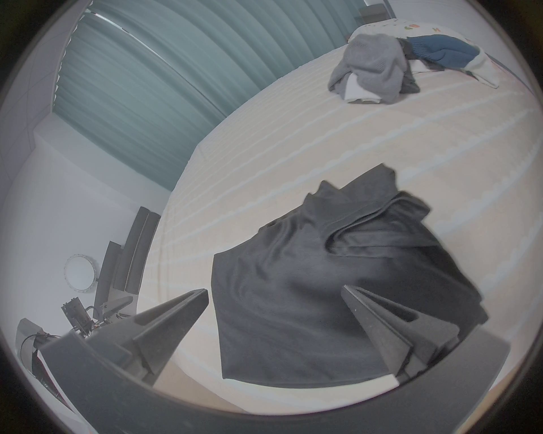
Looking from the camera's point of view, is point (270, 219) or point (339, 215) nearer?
point (339, 215)

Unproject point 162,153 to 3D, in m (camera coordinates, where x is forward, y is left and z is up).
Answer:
(1.536, 1.413, 0.824)

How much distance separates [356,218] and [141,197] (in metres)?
2.581

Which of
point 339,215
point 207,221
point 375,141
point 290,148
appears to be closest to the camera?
point 339,215

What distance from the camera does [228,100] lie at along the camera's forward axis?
1.119m

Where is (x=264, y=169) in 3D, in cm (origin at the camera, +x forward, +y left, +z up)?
(31.3, 1.5, 10.5)

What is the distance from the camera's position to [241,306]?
18.0 cm

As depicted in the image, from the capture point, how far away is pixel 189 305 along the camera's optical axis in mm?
67

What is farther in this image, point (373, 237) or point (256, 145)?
point (256, 145)

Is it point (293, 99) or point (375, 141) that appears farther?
point (293, 99)

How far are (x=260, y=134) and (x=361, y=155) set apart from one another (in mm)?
335

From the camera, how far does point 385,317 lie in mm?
48

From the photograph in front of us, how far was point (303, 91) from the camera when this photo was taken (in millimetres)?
413

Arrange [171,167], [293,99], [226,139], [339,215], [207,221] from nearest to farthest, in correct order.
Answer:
[339,215] < [207,221] < [293,99] < [226,139] < [171,167]

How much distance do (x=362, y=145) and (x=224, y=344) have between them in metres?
0.365

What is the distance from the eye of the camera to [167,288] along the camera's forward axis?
365 millimetres

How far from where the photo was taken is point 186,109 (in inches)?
44.69

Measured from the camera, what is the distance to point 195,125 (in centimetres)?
129.9

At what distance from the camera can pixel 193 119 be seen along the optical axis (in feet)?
4.070

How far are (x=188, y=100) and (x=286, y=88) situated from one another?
3.744 feet

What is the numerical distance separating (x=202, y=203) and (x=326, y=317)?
441mm

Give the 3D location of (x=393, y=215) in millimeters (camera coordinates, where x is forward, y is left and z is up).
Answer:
(121, -122, 2)

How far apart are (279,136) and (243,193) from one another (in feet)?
0.587
